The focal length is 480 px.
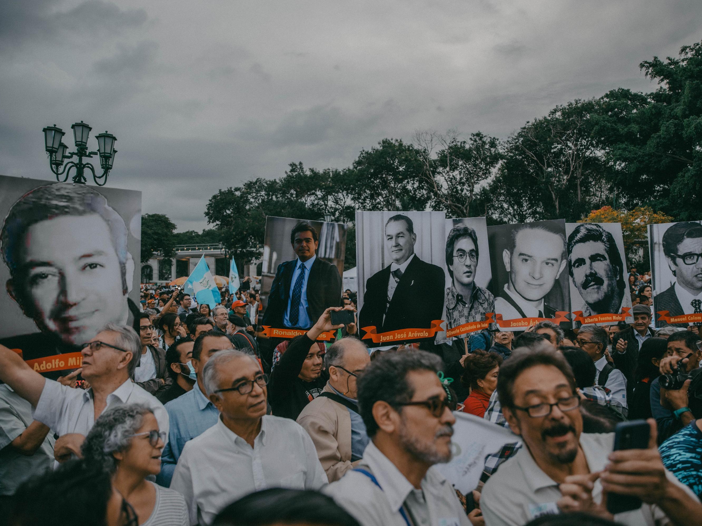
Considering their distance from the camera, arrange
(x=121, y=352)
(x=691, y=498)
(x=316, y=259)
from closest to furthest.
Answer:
1. (x=691, y=498)
2. (x=121, y=352)
3. (x=316, y=259)

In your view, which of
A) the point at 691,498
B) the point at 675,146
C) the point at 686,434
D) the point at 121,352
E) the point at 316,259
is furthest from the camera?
the point at 675,146

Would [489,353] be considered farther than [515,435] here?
Yes

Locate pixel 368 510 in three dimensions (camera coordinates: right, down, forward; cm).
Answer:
(6, 85, 167)

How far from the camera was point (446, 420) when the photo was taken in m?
1.91

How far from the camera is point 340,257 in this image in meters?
6.14

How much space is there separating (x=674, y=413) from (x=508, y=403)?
2.03m

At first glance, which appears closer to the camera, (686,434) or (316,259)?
(686,434)

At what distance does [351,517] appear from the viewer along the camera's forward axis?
3.57 feet

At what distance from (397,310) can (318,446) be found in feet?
10.6

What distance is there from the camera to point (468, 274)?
23.7 feet

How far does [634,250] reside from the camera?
2903 centimetres

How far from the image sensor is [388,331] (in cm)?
593

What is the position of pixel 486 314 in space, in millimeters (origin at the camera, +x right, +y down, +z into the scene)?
(2017, 767, 7166)

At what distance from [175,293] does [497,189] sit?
33.6m

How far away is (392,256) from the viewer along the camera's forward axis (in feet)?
20.6

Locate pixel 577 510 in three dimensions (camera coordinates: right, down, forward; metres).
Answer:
(0.71, 0.78, 1.52)

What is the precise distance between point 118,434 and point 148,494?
32 centimetres

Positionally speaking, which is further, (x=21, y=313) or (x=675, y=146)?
(x=675, y=146)

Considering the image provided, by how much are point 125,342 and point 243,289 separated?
19.3 meters

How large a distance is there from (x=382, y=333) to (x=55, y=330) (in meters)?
3.48

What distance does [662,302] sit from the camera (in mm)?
7860

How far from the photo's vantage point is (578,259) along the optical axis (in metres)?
7.94
